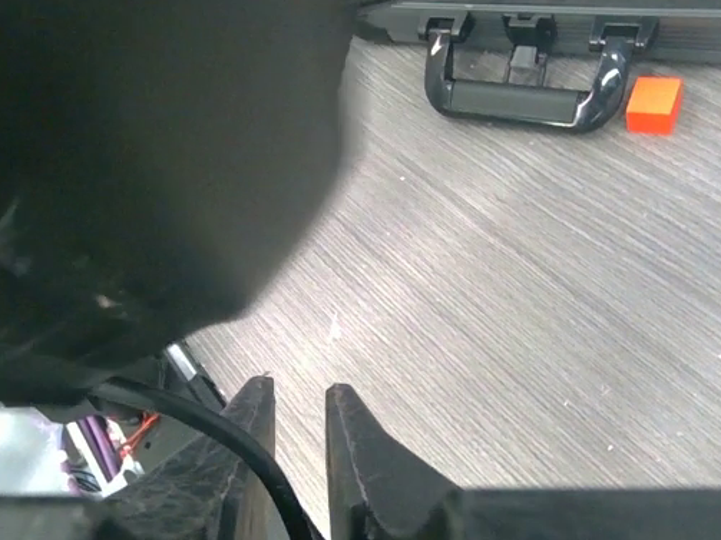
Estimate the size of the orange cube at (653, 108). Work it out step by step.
Real span ≈ 3.3 cm
Edges: (651, 134), (656, 78)
Apparent span = √((656 − 651)² + (134 − 78)²) = 56 px
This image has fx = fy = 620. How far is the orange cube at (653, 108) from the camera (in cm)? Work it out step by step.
Depth = focal length × real span / apparent span = 620 × 3.3 / 56 = 36.5 cm
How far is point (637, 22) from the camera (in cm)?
37.1
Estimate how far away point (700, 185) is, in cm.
37.5
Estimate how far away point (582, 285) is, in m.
0.390
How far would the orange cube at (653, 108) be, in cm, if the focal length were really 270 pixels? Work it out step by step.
Depth = focal length × real span / apparent span = 270 × 3.3 / 56 = 15.9 cm
